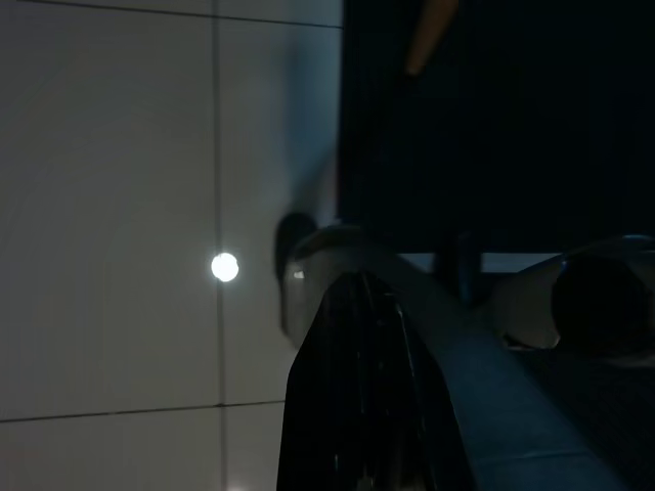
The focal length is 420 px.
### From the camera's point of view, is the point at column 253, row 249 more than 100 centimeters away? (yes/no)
No.

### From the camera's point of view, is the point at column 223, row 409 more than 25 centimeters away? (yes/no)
Yes.

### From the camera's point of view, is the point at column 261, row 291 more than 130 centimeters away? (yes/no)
No.

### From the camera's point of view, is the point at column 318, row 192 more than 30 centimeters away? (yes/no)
Yes.

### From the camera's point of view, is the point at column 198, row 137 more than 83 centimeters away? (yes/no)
No.

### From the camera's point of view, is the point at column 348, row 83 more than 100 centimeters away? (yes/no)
No.

